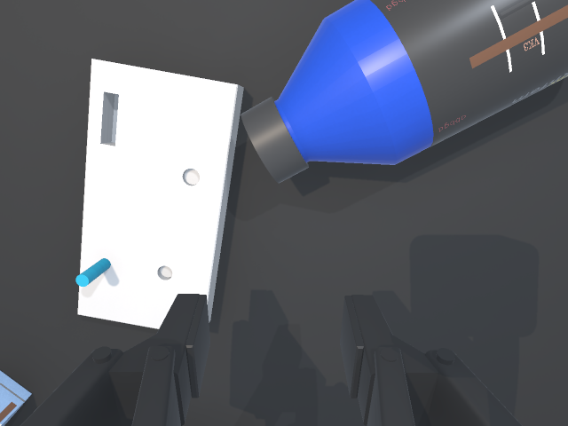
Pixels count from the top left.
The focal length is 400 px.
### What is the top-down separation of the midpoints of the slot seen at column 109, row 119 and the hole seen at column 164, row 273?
Around 0.07 meters

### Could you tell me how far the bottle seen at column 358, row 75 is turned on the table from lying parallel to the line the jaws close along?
Around 29°

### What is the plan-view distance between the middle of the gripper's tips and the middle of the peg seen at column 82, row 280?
Around 0.08 meters

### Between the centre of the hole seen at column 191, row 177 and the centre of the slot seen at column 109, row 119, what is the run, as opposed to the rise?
Around 0.04 meters

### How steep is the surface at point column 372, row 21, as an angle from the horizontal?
Around 37°

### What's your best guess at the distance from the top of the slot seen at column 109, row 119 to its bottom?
Around 0.01 meters

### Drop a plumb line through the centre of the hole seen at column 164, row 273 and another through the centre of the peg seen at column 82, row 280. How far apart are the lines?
Around 0.03 meters

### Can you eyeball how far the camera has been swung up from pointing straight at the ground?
Around 14°

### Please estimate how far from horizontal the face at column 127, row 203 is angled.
Around 0°

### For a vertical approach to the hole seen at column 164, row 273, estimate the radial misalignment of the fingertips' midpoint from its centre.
Around 0.05 meters

